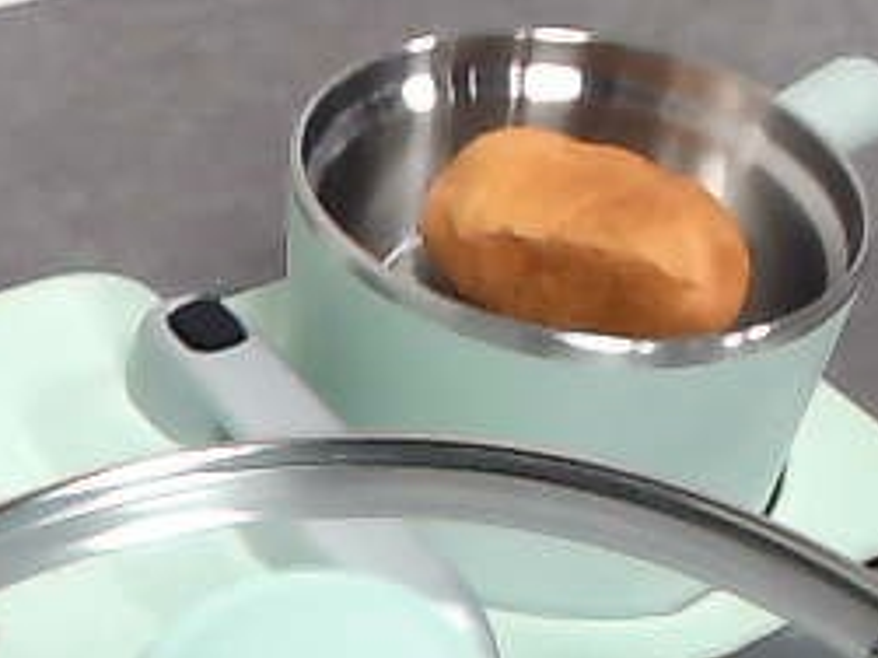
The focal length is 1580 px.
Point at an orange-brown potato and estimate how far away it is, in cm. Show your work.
Pixel: (585, 232)
Edge pixels: (426, 200), (749, 277)
Size in the image = √((749 − 426)² + (277 − 200)²) = 332 px
Physical size ≈ 8.9 cm
Depth = focal length × physical size ÷ size in the image = 1580 × 8.9 ÷ 332 = 42.4 cm
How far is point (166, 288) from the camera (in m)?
0.609
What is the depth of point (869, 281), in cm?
64.8
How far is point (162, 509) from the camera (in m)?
0.193
